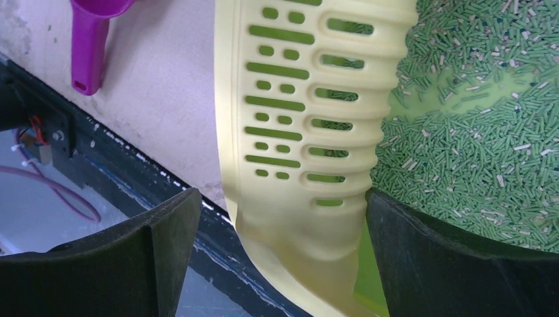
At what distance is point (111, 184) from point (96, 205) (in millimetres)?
69

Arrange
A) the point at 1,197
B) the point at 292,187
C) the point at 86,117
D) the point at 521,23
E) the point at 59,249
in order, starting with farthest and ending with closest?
the point at 1,197
the point at 86,117
the point at 521,23
the point at 292,187
the point at 59,249

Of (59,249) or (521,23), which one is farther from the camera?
(521,23)

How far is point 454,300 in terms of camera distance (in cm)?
7.1

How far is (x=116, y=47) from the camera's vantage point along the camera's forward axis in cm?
28.4

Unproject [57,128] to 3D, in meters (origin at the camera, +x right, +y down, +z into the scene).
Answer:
(-0.297, -0.046, 0.370)

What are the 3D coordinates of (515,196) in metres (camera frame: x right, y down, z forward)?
(0.144, 0.021, 0.176)

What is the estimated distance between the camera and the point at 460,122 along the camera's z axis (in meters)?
0.17

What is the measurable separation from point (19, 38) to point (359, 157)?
17.82 inches

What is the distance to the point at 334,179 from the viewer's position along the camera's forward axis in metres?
0.12

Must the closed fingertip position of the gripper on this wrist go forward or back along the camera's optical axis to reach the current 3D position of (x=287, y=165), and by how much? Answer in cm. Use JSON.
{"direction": "back", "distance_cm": 3.2}

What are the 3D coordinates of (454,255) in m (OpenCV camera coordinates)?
(0.042, 0.023, 0.071)

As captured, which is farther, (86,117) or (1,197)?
(1,197)

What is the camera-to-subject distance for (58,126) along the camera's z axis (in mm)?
368

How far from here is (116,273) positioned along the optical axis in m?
0.07

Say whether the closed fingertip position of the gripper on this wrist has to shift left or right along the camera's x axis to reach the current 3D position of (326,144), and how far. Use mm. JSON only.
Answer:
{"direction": "right", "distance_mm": 18}

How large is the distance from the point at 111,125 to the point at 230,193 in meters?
0.28

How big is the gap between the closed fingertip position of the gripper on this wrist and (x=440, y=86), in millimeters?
117

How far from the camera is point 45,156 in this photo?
42.5 cm

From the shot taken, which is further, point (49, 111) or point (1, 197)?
point (1, 197)

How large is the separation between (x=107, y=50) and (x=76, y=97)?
9.8cm

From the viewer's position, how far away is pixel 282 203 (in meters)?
0.12

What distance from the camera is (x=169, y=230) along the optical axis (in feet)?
0.36

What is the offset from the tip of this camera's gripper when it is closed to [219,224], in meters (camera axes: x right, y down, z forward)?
(-0.070, 0.052, 0.166)

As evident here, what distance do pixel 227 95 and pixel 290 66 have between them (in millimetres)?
26

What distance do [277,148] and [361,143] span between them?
0.03 m

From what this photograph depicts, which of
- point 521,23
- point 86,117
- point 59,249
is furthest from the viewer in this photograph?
point 86,117
